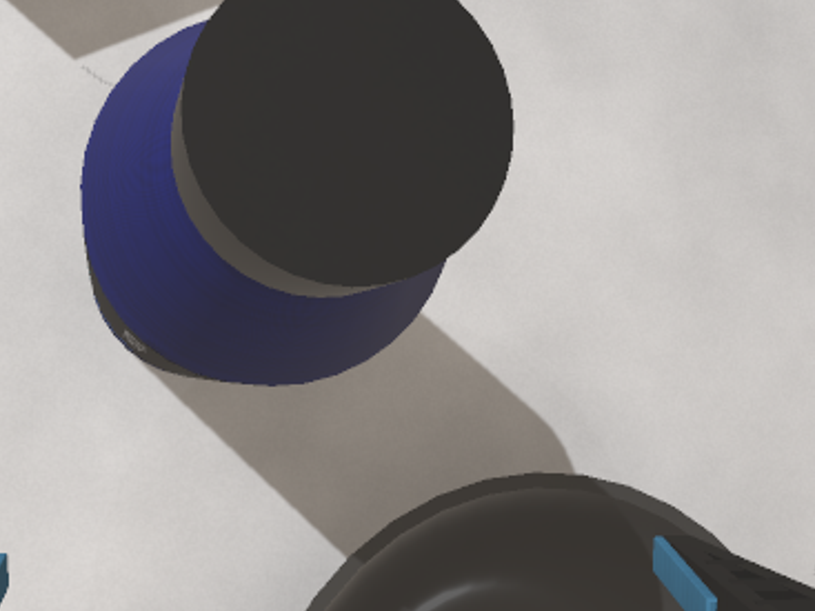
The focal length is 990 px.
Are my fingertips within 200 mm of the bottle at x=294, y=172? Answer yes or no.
Yes.
